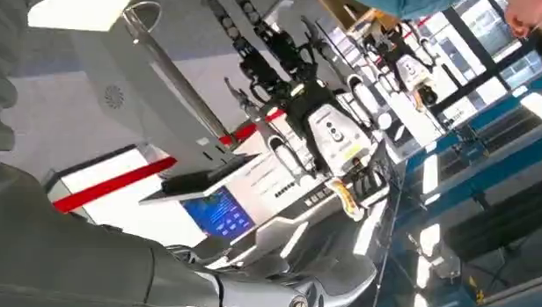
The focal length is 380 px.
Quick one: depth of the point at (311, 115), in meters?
It's about 2.117 meters away.
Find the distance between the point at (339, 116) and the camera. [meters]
Looks like 2.111 meters.
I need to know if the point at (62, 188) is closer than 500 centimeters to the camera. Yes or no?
Yes.
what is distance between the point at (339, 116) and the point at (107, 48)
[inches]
That's roughly 47.5 inches.
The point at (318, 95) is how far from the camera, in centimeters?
219.4 centimeters or so.
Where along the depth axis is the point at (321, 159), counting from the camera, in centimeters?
About 214.3 centimeters from the camera.
